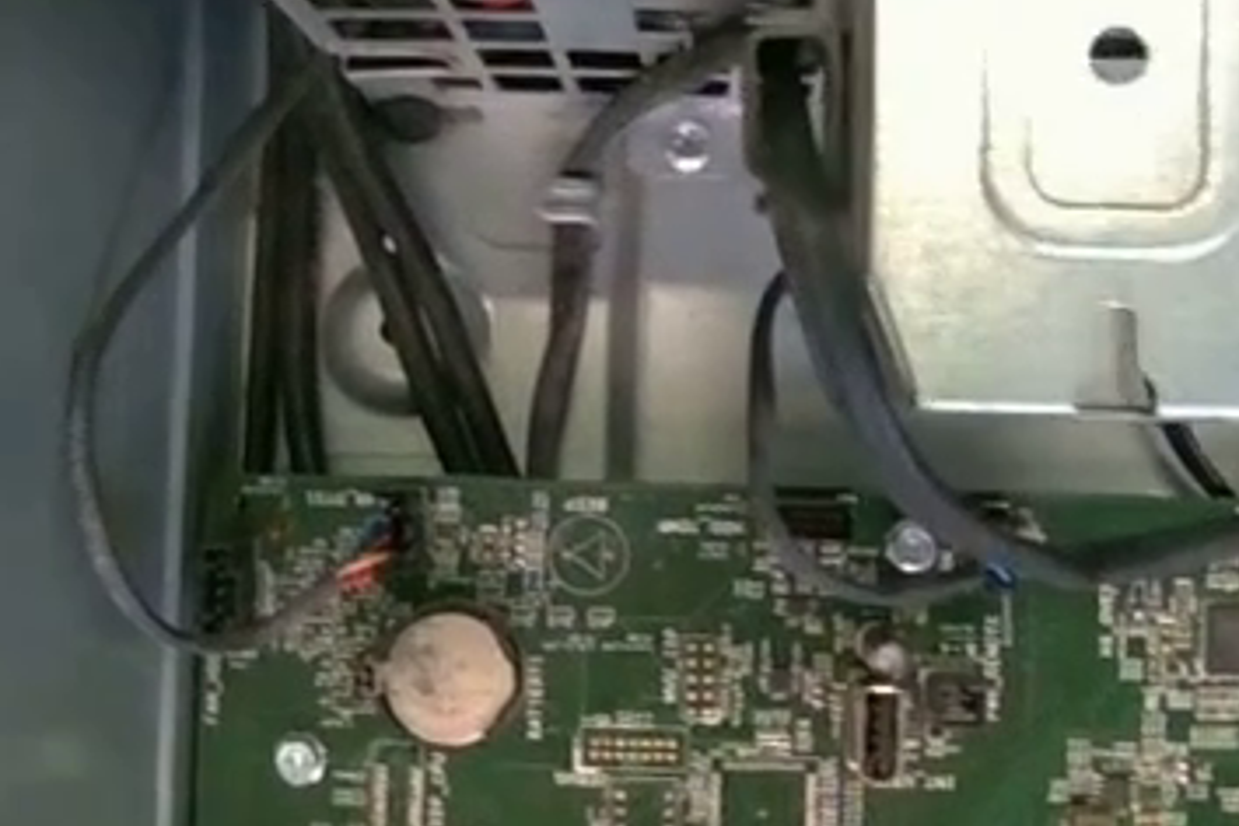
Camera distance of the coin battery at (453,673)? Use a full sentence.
Measured from the camera, the coin battery at (453,673) is 21 cm away.

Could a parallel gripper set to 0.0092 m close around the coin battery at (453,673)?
No

